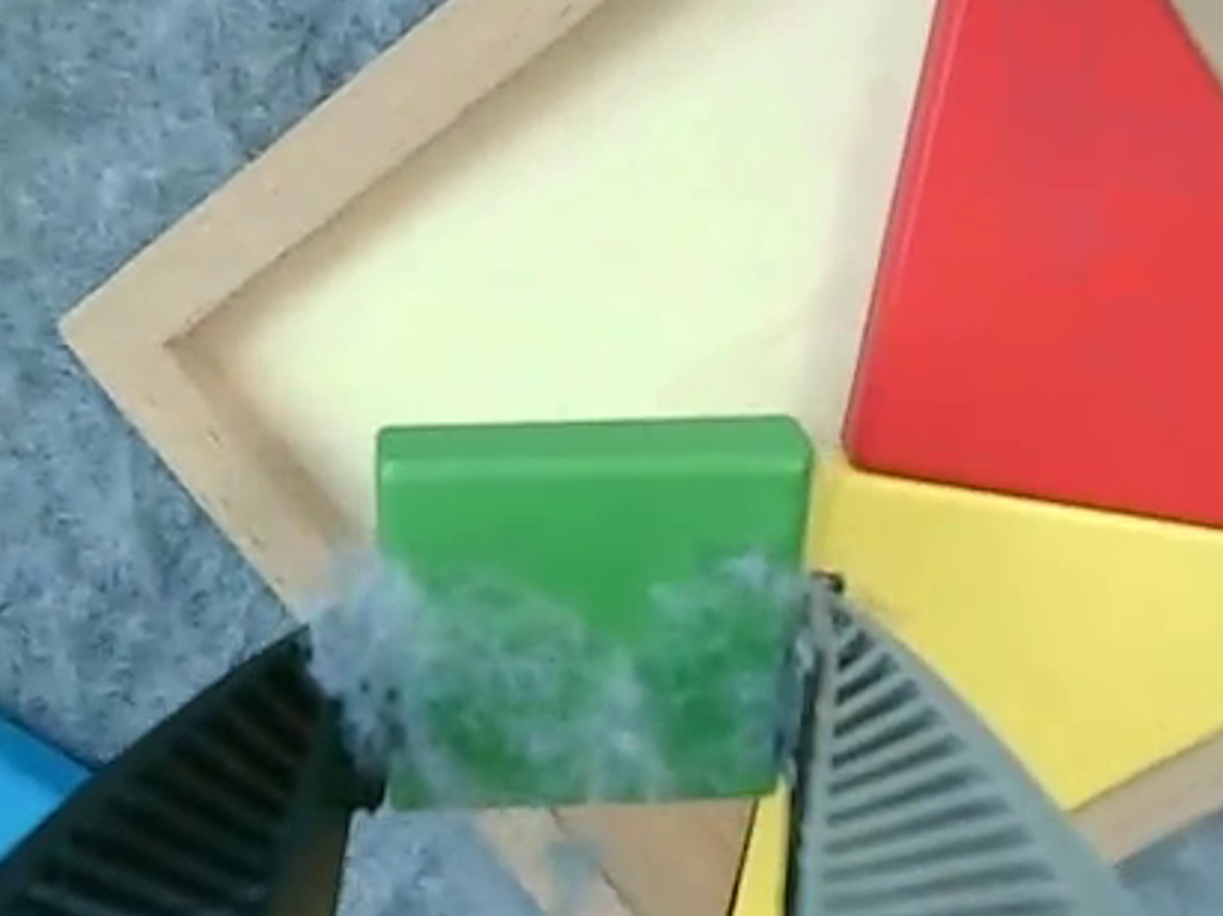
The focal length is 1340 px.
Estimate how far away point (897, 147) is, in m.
0.138
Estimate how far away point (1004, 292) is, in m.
0.134
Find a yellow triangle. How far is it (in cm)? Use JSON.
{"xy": [1111, 637], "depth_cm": 14.5}
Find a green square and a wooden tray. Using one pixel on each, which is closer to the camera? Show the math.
Green square: at (602, 572), depth ≈ 11.4 cm
Wooden tray: at (596, 197), depth ≈ 14.3 cm
Compare the depths: 11.4 < 14.3
Closer to the camera: green square
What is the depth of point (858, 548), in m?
0.145
